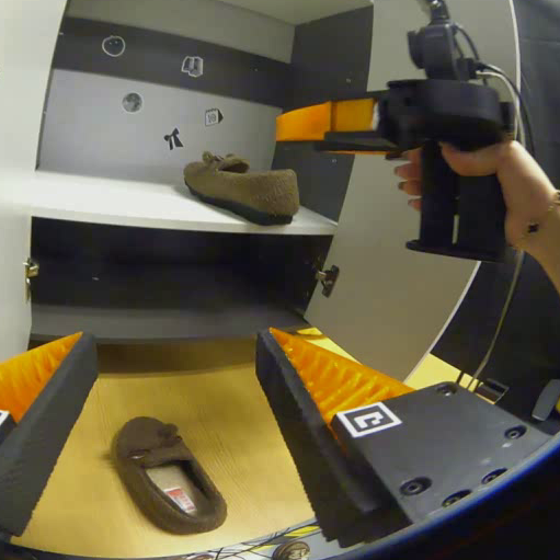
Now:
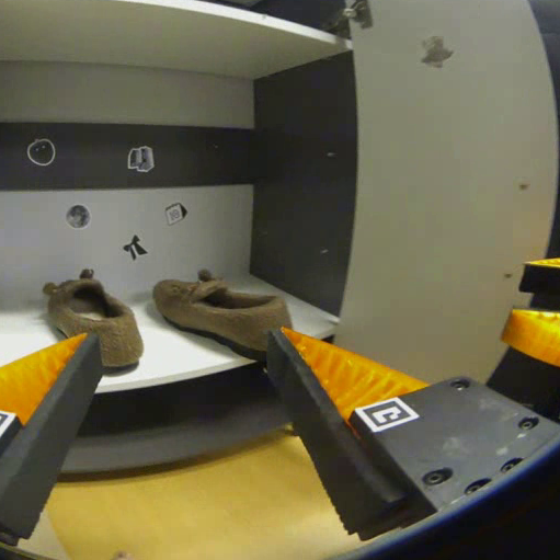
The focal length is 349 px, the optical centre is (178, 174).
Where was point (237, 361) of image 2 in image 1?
[244, 225]
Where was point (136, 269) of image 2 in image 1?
[172, 156]
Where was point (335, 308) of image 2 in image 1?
[335, 216]
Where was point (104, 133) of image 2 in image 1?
[167, 42]
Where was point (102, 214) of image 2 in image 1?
[152, 104]
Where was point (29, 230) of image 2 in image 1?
[88, 106]
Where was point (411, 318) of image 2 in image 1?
[396, 209]
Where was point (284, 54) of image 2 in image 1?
[322, 3]
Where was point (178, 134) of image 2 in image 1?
[227, 53]
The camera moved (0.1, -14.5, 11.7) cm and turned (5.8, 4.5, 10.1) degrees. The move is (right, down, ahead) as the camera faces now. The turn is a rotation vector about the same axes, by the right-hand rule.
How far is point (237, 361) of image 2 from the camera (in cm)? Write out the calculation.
Same point in image 1: (244, 225)
Lens distortion: too large to triangulate
Estimated depth ≈ 35.8 cm
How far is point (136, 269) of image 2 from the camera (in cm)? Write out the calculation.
Same point in image 1: (172, 156)
Lens distortion: too large to triangulate
Estimated depth ≈ 59.1 cm
